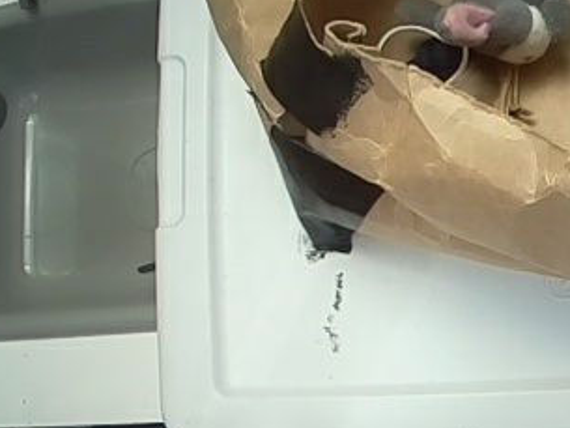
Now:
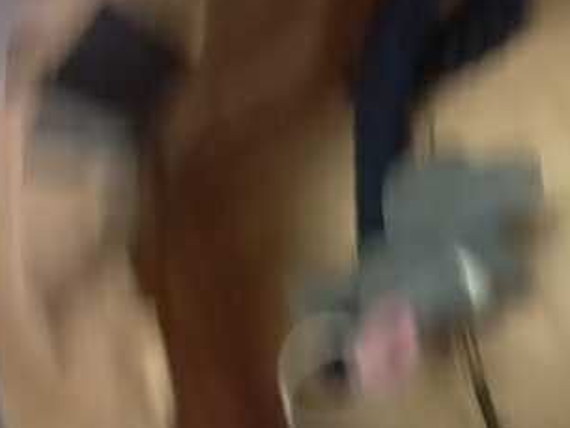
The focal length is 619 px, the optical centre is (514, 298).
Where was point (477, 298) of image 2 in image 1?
[535, 35]
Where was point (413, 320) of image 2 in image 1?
[489, 16]
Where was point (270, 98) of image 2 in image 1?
out of view
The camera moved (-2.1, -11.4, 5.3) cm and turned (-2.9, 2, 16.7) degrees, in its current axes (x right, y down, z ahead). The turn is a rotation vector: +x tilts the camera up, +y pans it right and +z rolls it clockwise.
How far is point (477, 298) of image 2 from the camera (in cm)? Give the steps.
Match in image 1: (535, 35)
Lens distortion: small
With the camera's turn undone = (535, 35) rotated by (2.9, -2, -16.7) degrees = (431, 6)
Disparity in y = 6 - 298 = -292 px
Pixels from centre = 6 - 298 = -292 px
Depth = (focal length * move down - pixels from centre * move ahead) / disparity = (619 * (-11.4) - (-292) * 5.3) / (-292) = (-7056.6 - (-1547.6)) / (-292) = -5509 / (-292) = 18.9 cm
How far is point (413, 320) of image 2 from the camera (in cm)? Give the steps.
Match in image 1: (489, 16)
Lens distortion: small
With the camera's turn undone = (489, 16) rotated by (2.9, -2, -16.7) degrees = (380, -1)
Disparity in y = -1 - 320 = -321 px
Pixels from centre = -1 - 298 = -299 px
Depth = (focal length * move down - pixels from centre * move ahead) / disparity = (619 * (-11.4) - (-299) * 5.3) / (-321) = (-7056.6 - (-1584.7)) / (-321) = -5471.9 / (-321) = 17.0 cm
